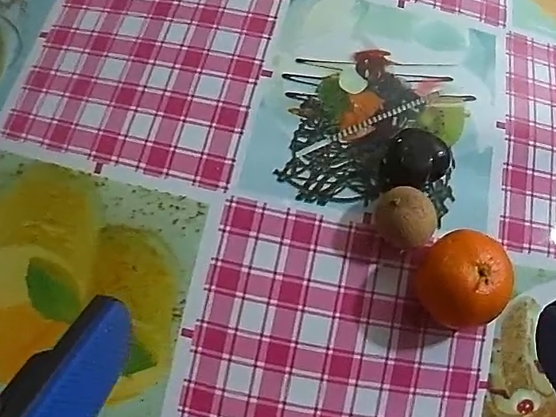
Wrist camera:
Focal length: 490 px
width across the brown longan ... 3cm
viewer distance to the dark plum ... 20cm
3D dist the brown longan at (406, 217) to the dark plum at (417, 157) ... 3cm
